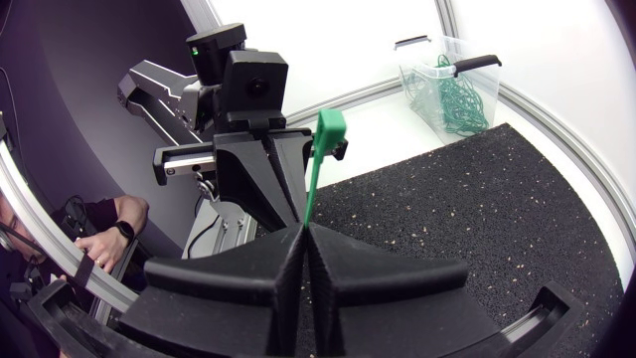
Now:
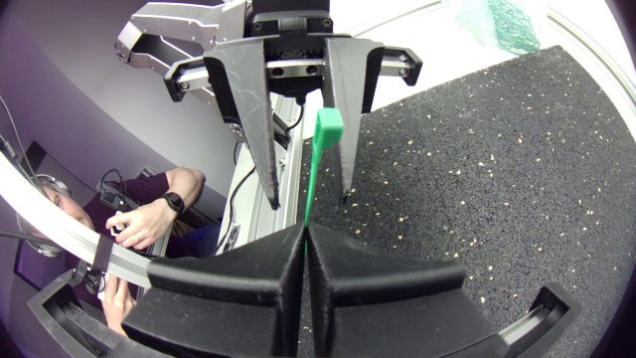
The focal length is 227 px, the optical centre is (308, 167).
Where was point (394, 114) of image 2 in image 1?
[342, 191]
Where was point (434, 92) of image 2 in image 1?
[381, 173]
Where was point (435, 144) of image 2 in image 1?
[375, 218]
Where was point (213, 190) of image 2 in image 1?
[167, 236]
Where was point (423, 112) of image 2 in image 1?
[369, 191]
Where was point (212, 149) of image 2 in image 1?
[171, 196]
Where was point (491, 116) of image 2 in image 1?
[428, 194]
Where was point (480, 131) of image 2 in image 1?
[416, 208]
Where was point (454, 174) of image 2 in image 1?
[389, 243]
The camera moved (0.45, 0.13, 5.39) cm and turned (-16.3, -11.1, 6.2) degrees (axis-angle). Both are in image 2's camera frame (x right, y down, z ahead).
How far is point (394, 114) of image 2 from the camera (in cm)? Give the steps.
In image 1: (342, 191)
Lens distortion: small
Without the rotation = (342, 191) rotated by (16.3, 11.1, -6.2) degrees = (389, 119)
Disparity in x = 389 - 394 = -5 px, too small to triangulate
Estimated depth ~ 34.0 cm
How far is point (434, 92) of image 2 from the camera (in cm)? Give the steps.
In image 1: (381, 173)
Lens distortion: too large to triangulate
Estimated depth ~ 31.0 cm
